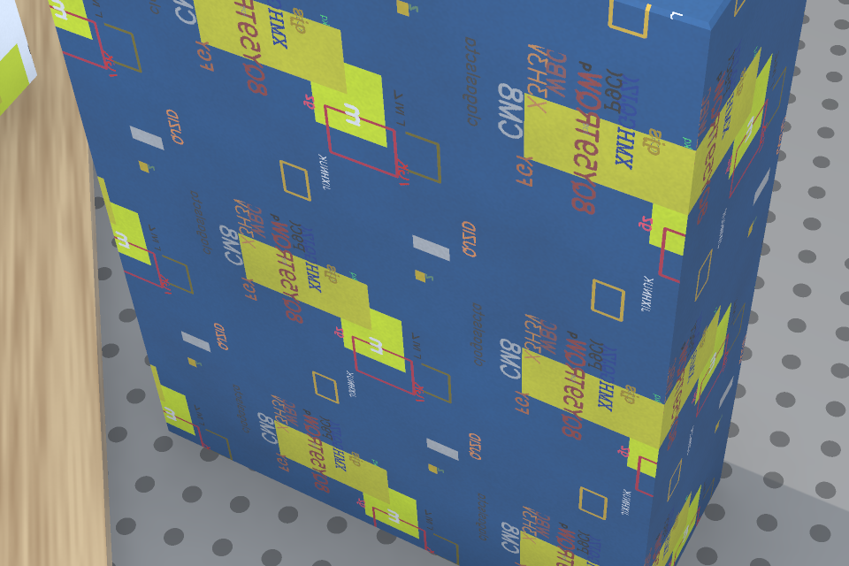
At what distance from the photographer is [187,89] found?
1.123 ft

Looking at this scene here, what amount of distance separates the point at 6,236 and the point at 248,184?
18.3cm

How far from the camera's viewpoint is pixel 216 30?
0.323m

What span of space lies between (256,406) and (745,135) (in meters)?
0.172

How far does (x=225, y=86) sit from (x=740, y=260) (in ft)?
0.396

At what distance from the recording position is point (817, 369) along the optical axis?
1.554ft

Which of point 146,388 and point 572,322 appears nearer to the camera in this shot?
point 572,322

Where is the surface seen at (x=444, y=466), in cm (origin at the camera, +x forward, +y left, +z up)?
(40.0, -0.5, -4.7)

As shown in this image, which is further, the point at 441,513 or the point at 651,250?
the point at 441,513

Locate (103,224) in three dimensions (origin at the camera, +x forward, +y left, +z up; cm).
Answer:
(52.5, 10.7, 2.0)

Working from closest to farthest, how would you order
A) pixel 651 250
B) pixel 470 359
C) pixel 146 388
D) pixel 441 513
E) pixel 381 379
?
1. pixel 651 250
2. pixel 470 359
3. pixel 381 379
4. pixel 441 513
5. pixel 146 388

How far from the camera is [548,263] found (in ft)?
1.052

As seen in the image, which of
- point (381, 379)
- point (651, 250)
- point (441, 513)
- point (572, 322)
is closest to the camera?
point (651, 250)

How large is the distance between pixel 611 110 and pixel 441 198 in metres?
0.054

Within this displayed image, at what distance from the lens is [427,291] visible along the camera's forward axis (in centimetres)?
34.9

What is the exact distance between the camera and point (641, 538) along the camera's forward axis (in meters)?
0.376

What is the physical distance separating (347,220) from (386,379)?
5.4 centimetres

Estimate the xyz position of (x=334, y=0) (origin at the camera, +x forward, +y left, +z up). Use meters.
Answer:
(0.298, 0.017, 0.053)

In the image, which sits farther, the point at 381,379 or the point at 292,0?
the point at 381,379

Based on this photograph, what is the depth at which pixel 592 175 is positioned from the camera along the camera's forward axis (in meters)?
0.296

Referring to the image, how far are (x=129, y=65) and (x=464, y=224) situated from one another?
8.4 centimetres

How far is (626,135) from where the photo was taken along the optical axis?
0.284m

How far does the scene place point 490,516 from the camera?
406 millimetres
